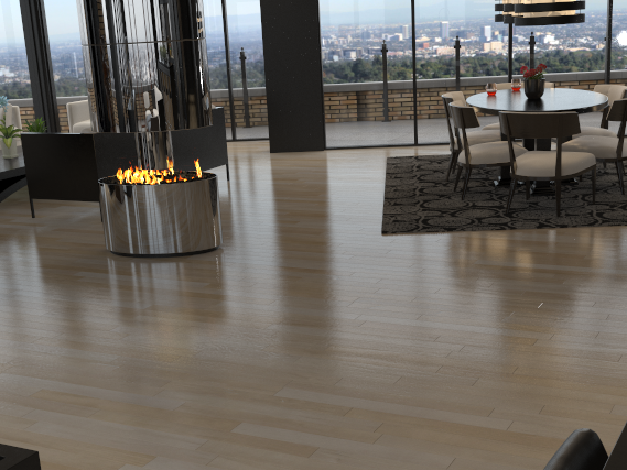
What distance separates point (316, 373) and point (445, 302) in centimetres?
127

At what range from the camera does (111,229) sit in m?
7.02

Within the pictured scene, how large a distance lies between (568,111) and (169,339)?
13.4 feet

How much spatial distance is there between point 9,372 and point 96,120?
2.57 metres

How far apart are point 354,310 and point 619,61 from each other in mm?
7120

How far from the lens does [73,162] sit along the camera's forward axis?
27.2 ft

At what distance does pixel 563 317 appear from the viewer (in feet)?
16.9

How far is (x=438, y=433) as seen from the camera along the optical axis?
382cm

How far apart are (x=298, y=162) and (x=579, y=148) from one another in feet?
12.1

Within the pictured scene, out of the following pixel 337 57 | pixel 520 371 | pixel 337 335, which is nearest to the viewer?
pixel 520 371

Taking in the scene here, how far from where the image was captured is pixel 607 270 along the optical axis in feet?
19.7

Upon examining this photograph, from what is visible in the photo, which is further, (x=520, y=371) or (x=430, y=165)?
(x=430, y=165)

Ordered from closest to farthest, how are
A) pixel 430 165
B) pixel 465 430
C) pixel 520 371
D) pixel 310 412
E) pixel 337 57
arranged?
pixel 465 430 → pixel 310 412 → pixel 520 371 → pixel 430 165 → pixel 337 57

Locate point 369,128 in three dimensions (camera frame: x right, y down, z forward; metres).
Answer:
(0.67, -1.27, 11.77)

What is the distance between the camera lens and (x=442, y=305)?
17.9ft

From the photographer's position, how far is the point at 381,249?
683 cm

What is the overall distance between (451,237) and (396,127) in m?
4.85

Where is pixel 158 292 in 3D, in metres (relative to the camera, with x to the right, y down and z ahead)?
(-0.97, 0.36, 6.06)

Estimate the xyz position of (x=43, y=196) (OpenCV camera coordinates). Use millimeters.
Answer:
(-2365, -334, 8547)

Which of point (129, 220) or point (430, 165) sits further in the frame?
point (430, 165)

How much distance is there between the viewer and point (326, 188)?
9278 mm

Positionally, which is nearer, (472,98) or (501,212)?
(501,212)

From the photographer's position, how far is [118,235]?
22.9 feet
